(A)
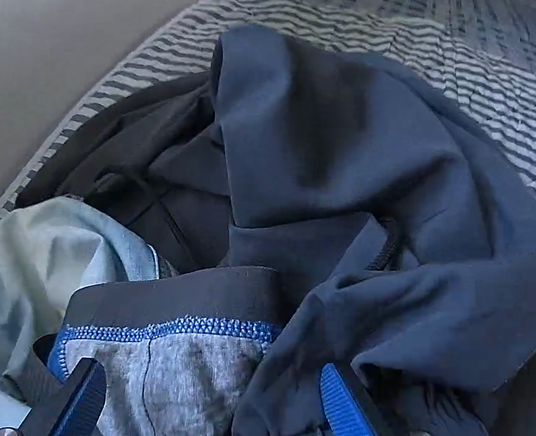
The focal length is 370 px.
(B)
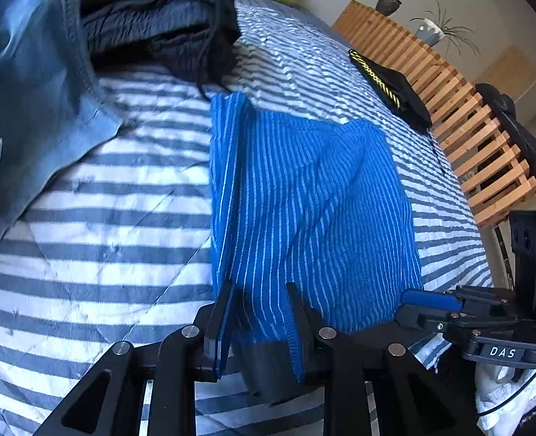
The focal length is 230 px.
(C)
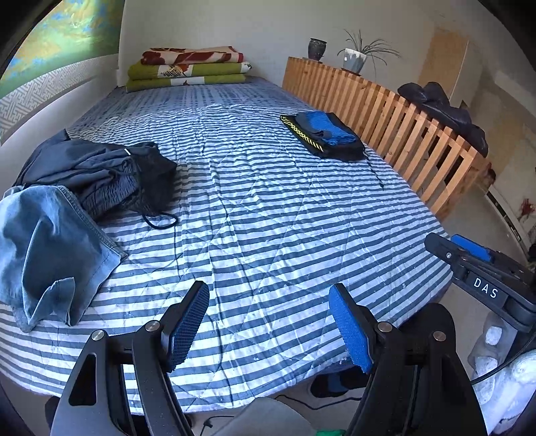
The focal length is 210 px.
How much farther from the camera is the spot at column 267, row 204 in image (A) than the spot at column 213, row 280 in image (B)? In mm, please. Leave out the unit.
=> 55
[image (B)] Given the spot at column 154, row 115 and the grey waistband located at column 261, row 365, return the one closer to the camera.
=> grey waistband located at column 261, row 365
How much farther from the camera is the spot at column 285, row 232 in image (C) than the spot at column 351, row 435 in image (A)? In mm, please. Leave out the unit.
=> 256
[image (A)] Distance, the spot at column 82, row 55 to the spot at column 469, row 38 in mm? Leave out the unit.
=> 547
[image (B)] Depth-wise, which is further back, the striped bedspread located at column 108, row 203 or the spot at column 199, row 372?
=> striped bedspread located at column 108, row 203
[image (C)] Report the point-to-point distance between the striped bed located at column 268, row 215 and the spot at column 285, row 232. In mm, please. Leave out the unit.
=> 42
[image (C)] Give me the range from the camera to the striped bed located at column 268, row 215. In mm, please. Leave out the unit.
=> 350
